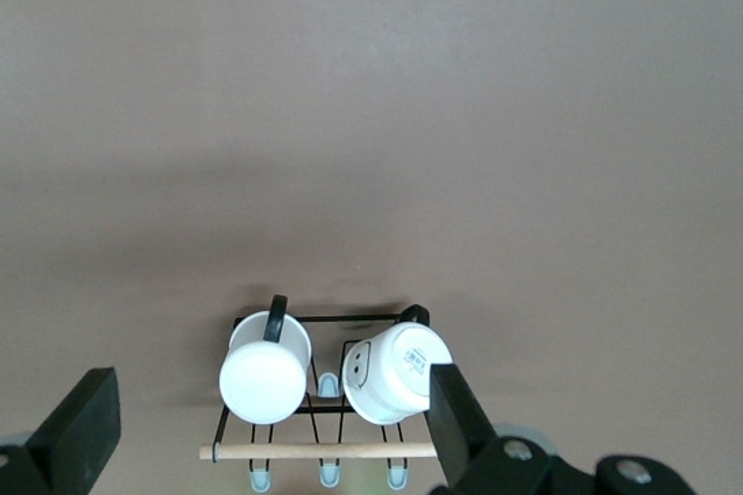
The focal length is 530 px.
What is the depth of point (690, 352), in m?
0.668
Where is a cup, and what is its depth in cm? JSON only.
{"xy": [262, 378], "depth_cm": 51.1}
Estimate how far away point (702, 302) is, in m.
0.655
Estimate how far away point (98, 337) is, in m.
0.673
